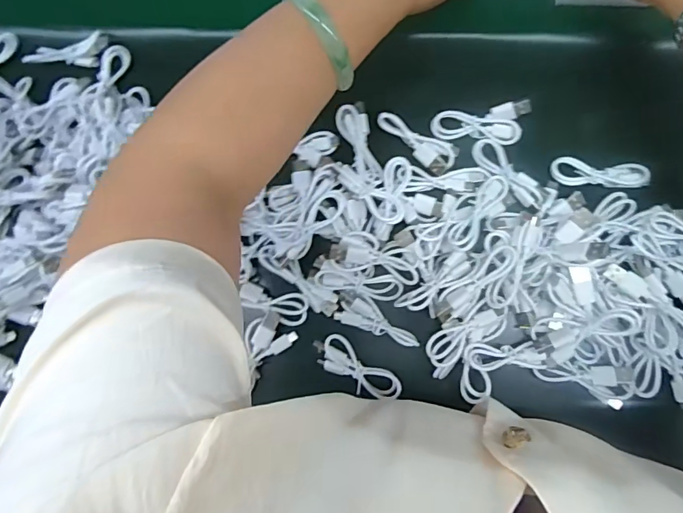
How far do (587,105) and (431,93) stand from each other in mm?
149

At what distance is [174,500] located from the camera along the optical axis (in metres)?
0.136

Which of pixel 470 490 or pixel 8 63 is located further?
pixel 8 63

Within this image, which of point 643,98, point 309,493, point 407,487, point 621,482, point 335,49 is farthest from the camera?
point 643,98

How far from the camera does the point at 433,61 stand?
0.466 m

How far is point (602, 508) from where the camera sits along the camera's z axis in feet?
0.711

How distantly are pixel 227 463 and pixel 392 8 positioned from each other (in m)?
0.298

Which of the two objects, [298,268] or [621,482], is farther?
[298,268]

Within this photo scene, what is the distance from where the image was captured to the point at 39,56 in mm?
431

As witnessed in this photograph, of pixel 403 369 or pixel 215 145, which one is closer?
pixel 215 145

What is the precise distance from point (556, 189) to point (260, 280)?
10.07 inches

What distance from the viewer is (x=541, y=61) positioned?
0.442 m

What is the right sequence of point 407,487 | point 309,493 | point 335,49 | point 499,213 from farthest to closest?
point 499,213, point 335,49, point 407,487, point 309,493

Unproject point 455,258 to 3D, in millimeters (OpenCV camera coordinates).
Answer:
(85, 1, 348)

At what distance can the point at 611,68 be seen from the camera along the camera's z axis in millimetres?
419

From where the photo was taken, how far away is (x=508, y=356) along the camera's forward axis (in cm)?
34.3

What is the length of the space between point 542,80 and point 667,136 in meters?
0.121

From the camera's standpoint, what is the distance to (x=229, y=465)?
0.158 meters

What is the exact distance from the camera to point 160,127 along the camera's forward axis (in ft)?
0.795

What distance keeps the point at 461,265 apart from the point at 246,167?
179 millimetres

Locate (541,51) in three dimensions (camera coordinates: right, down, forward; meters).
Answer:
(0.190, -0.194, 0.438)

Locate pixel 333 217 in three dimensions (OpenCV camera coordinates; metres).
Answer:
(-0.007, -0.030, 0.369)

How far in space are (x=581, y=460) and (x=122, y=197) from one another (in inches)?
10.75
